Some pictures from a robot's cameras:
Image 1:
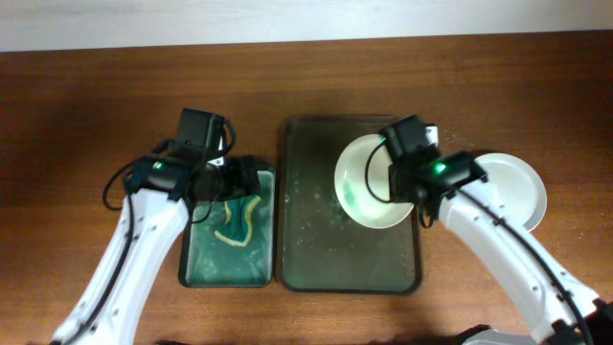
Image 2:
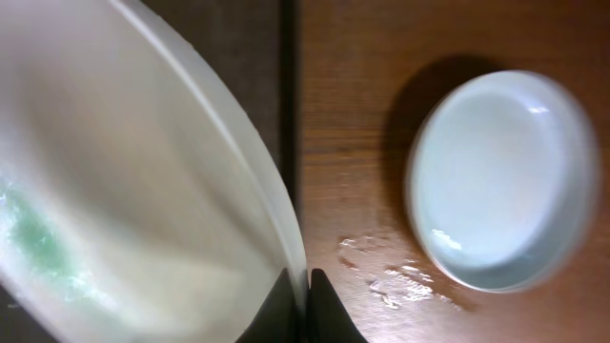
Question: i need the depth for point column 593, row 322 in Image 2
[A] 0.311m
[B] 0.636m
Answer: A

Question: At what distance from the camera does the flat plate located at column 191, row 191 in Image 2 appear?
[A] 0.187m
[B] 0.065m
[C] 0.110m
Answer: C

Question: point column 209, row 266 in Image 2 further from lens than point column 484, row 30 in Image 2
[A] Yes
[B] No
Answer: B

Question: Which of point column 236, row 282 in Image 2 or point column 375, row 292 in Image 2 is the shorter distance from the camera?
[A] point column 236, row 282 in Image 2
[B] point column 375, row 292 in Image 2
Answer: A

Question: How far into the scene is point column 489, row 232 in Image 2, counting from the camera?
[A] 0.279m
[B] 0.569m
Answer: A

